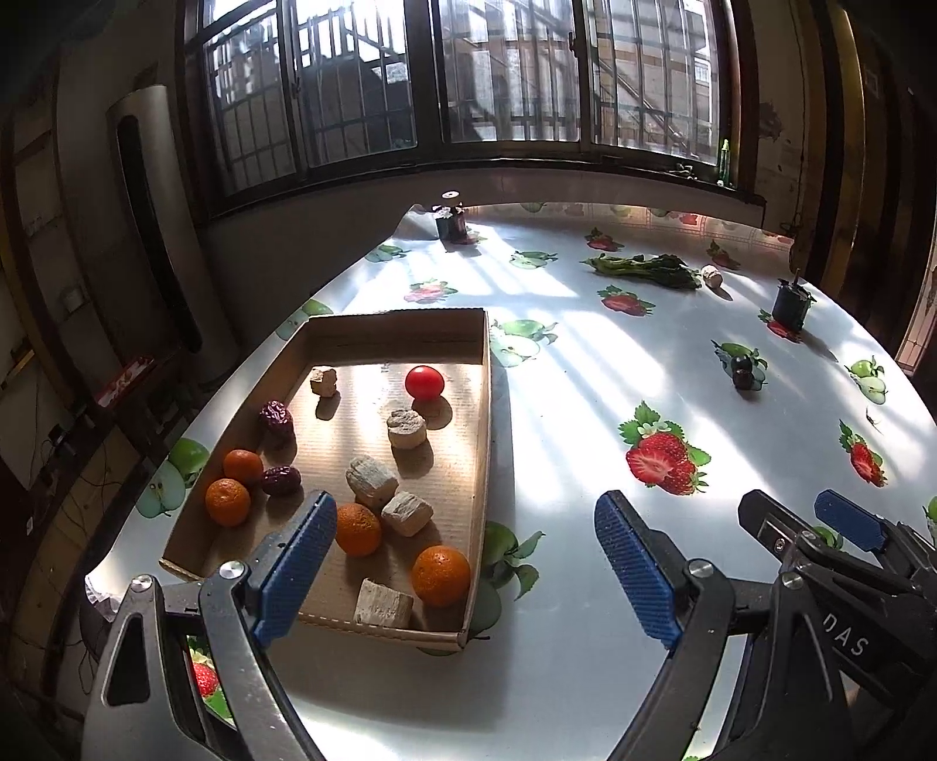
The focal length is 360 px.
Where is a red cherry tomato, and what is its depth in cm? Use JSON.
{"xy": [424, 384], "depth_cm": 29.0}
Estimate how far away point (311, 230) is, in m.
1.41
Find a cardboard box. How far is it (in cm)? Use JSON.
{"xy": [372, 350], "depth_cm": 37.0}
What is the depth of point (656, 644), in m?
0.14
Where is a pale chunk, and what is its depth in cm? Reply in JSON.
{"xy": [404, 513], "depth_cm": 19.7}
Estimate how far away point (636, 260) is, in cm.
48.0
